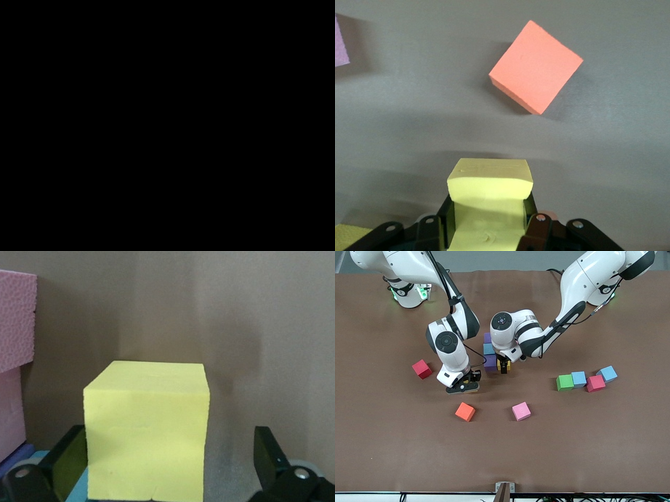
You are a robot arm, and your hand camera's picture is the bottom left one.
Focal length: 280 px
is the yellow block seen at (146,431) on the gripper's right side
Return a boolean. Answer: false
